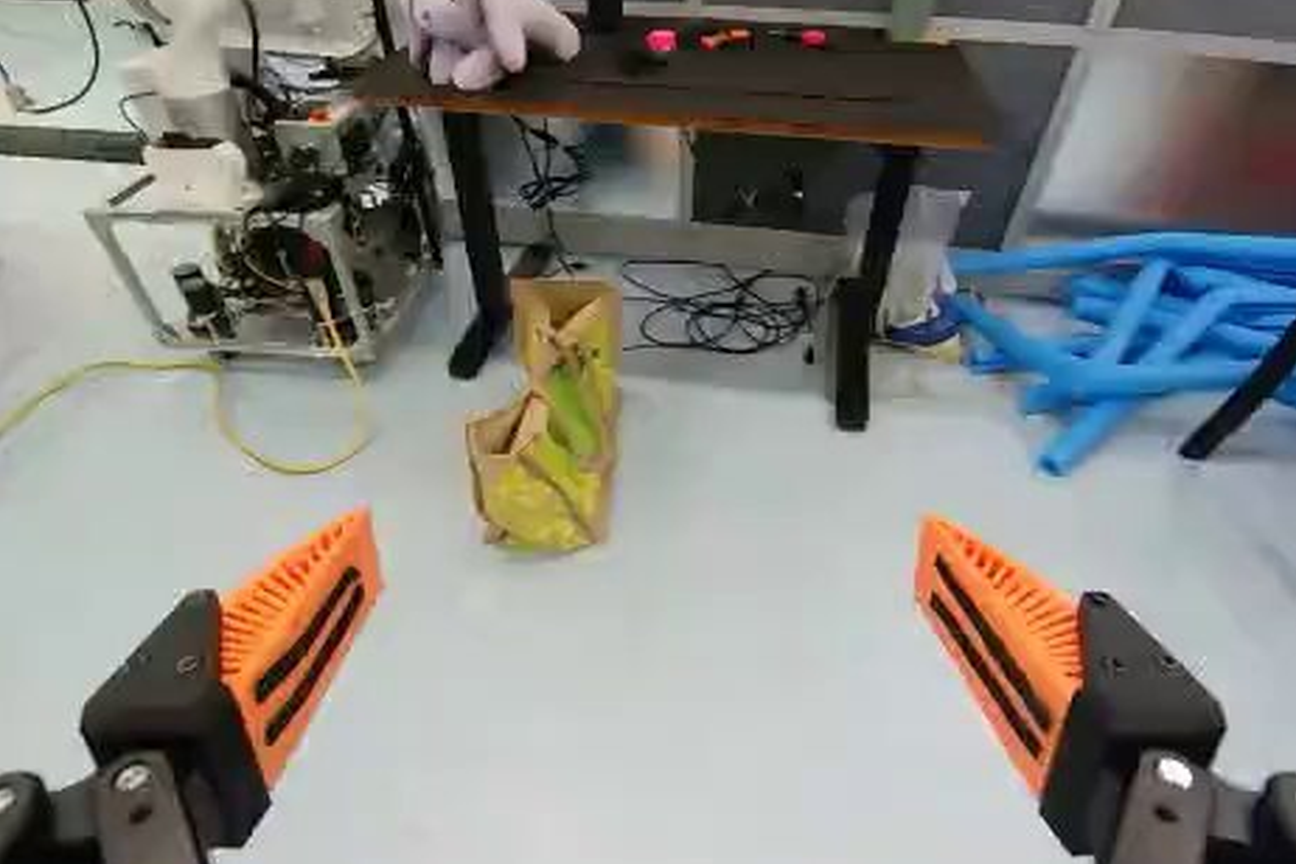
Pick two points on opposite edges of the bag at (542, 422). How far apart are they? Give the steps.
True size ≈ 49.4 cm
Edge pixels: (542, 279), (542, 551)
Size in pixels = 551 - 279 = 272 px
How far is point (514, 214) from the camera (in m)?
1.908
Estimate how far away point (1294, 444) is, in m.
1.355
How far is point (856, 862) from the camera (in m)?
0.823
